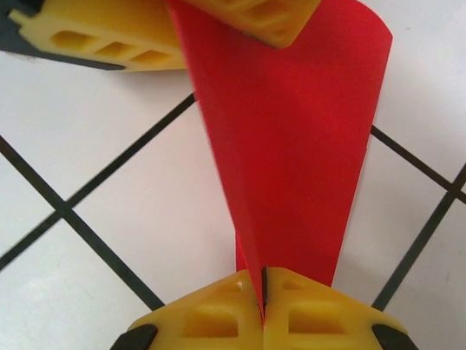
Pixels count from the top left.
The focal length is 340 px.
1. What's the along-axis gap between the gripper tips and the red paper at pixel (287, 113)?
Close to 5.7 cm.
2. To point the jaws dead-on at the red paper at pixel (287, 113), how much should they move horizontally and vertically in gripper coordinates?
Shift 1.0 cm to the right and 3.1 cm up.
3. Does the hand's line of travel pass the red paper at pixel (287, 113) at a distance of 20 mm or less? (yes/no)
No
